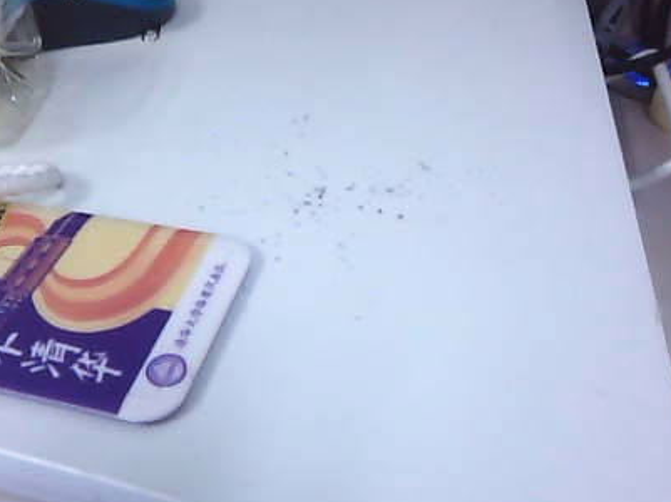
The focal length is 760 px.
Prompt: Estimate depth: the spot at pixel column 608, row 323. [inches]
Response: around 8.1 in

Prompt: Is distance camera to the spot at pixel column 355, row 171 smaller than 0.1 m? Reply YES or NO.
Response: NO

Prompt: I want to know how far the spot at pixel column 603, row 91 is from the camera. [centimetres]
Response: around 29.7 cm

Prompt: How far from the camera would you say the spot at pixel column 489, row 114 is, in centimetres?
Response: around 28.6 cm

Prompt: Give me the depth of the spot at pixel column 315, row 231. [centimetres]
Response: around 23.6 cm

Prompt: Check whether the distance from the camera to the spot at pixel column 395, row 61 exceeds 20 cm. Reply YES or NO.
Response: YES

